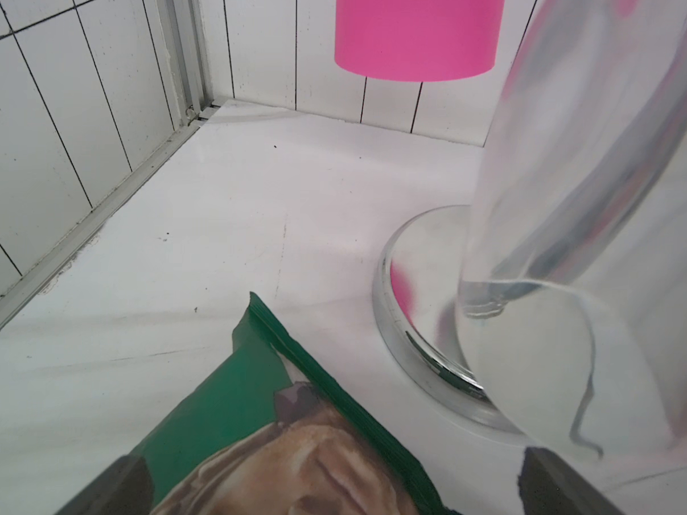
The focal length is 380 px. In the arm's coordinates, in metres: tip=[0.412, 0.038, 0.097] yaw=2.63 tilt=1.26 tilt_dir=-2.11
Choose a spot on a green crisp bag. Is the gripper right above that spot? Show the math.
Green crisp bag: at (295, 499)
Spot straight below the gripper: (309, 505)
Gap right in the image ~ -0.004 m
Gap up in the image ~ 0.001 m
Image right, in the arm's axes = (cos(yaw), sin(yaw)) = (cos(2.63), sin(2.63)) = (-0.872, 0.490)
Image up, in the arm's axes = (-sin(yaw), cos(yaw)) = (-0.490, -0.872)
Move = gap right * image right + gap up * image up = -0.004 * (-0.872, 0.490) + 0.001 * (-0.490, -0.872) = (0.003, -0.003) m
Target = tip + move = (0.412, 0.038) + (0.003, -0.003) = (0.415, 0.035) m
Distance to move = sqrt(0.003**2 + (-0.003)**2) = 0.004 m
Lined up (within 0.02 m)? 0.004 < 0.02, so yes
